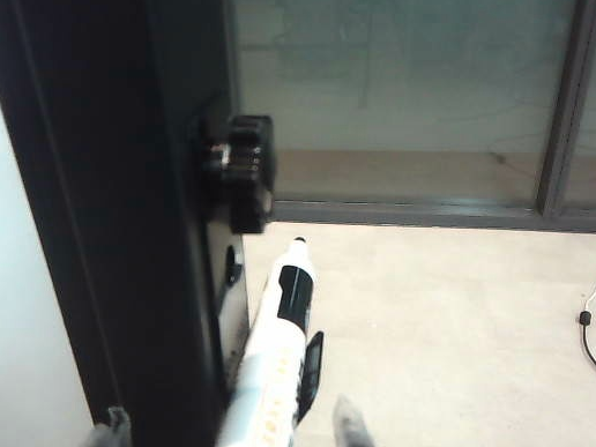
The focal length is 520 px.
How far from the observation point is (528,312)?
143.6cm

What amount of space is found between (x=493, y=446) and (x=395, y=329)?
1.230 feet

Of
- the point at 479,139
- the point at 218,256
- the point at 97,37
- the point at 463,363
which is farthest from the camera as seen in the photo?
the point at 479,139

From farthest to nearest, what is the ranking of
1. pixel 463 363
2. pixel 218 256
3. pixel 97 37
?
pixel 463 363 > pixel 218 256 > pixel 97 37

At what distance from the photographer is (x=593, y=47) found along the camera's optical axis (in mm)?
1490

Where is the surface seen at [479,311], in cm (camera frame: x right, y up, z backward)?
(49.2, -23.8, -144.3)

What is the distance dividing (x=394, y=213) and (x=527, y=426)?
0.85 metres

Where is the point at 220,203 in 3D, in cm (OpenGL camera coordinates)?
(-1.4, 0.4, -9.4)

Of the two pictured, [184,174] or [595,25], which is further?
[595,25]

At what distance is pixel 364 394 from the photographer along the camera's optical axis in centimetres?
119.5

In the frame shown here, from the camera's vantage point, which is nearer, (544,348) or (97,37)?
(97,37)

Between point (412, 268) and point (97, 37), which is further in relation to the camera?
point (412, 268)

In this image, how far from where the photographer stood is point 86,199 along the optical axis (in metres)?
0.09

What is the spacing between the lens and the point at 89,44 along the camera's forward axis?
0.240 ft

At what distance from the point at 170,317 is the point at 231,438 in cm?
2.5

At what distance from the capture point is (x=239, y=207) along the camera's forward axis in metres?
0.09

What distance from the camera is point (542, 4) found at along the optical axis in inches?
58.31

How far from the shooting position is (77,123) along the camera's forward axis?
0.08 meters

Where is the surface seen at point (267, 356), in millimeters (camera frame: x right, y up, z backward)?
(-7, -30, -116)

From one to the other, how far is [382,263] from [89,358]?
5.113 ft

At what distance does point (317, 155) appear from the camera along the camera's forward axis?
1.78 m

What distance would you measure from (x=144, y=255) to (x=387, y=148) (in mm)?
1699

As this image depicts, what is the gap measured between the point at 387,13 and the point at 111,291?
158.8 centimetres
